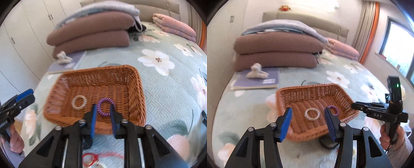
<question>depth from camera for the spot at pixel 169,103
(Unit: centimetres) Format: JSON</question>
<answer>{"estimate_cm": 17.9}</answer>
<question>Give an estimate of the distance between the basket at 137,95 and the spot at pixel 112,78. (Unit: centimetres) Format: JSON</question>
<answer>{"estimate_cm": 10.9}</answer>
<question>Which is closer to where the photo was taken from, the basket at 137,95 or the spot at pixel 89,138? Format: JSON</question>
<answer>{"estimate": "spot at pixel 89,138"}</answer>
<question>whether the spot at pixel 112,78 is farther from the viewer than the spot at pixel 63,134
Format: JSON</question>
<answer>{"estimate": true}</answer>
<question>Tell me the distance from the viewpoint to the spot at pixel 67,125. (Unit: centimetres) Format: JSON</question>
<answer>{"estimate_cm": 15.7}</answer>
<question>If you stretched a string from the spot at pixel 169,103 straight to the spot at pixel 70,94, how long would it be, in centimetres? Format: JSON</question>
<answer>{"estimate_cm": 35.1}</answer>
